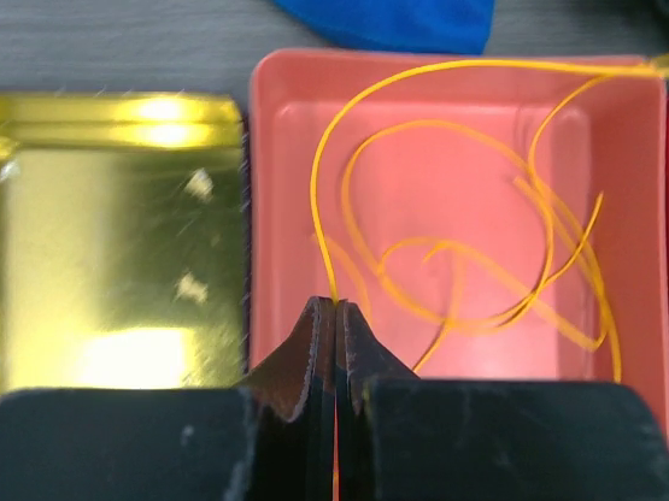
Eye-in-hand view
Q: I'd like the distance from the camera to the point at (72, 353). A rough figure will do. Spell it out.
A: twenty-five centimetres
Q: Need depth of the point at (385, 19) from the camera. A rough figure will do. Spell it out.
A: twenty-four centimetres
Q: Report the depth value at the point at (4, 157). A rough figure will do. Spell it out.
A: twenty-five centimetres
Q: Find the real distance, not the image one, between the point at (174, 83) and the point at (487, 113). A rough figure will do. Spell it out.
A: seventeen centimetres
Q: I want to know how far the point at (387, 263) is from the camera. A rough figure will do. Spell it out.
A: twenty-six centimetres
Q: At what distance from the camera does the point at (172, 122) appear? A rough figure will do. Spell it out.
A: twenty-four centimetres
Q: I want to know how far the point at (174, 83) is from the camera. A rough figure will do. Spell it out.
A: twenty-six centimetres
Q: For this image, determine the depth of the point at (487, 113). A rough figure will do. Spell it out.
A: twenty-six centimetres
